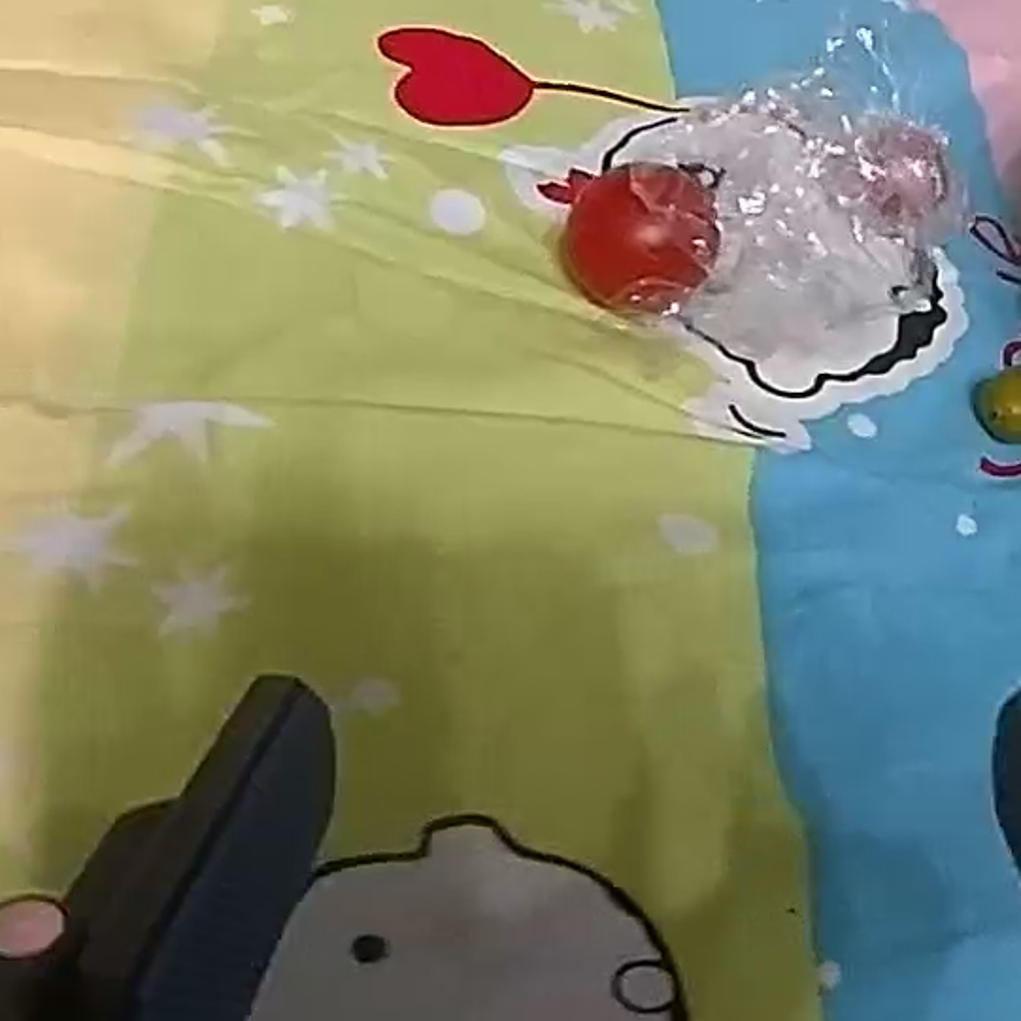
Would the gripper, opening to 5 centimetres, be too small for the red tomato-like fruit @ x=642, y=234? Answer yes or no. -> no
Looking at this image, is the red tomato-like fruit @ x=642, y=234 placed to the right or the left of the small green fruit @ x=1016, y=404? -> left
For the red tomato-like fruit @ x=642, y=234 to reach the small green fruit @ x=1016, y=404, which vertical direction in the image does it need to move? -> down
